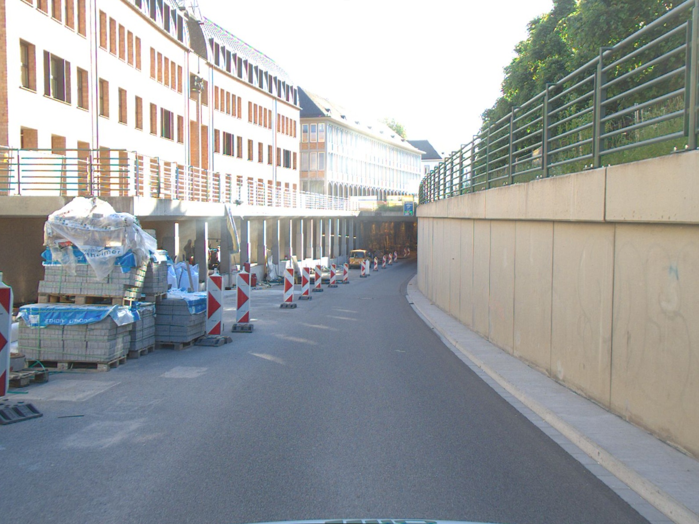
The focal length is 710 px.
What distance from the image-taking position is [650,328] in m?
6.07

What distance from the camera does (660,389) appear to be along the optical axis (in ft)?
19.2

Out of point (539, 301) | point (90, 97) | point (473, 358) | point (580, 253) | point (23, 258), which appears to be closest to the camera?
point (580, 253)

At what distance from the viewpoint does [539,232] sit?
9.49 meters

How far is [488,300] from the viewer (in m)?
13.0

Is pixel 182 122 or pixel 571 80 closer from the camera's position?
pixel 571 80

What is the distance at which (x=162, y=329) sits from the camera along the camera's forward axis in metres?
11.6

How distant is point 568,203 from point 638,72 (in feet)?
6.01

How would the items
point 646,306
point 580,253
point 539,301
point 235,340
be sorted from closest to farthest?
1. point 646,306
2. point 580,253
3. point 539,301
4. point 235,340

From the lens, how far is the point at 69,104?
36.6m

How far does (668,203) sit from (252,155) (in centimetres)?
7126

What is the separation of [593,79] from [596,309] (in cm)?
236

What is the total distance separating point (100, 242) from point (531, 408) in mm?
6372

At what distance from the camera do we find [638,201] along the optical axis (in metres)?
6.07

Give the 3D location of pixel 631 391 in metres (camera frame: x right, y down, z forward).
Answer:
(2.57, 1.12, 6.44)

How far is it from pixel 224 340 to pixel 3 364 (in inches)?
234

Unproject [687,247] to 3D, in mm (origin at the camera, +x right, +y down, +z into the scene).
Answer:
(2597, -104, 5435)

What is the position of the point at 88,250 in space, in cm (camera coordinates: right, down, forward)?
(-365, -15, 983)

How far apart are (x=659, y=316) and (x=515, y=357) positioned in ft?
15.9

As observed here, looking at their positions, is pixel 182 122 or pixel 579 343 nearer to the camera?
pixel 579 343

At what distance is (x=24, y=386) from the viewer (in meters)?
7.96

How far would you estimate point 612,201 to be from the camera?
21.8 feet

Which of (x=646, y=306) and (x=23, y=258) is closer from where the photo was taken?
(x=646, y=306)
